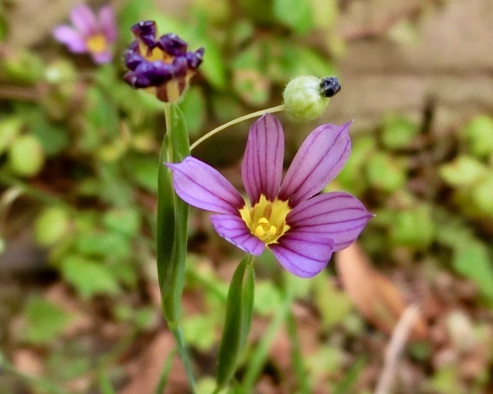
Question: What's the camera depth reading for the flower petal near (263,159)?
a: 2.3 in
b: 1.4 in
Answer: a

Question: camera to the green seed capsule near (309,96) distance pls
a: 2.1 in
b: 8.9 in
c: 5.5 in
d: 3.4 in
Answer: a

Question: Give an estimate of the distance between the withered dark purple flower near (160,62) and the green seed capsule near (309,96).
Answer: 0.4 in

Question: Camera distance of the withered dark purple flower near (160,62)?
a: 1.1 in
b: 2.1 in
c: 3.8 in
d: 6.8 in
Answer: b

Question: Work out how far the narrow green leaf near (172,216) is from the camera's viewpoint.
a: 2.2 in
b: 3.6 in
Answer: a

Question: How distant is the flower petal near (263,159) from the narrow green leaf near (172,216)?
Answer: 0.3 in

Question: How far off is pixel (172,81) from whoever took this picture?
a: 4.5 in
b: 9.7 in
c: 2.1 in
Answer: c

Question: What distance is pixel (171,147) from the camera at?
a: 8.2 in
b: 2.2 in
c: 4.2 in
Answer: b

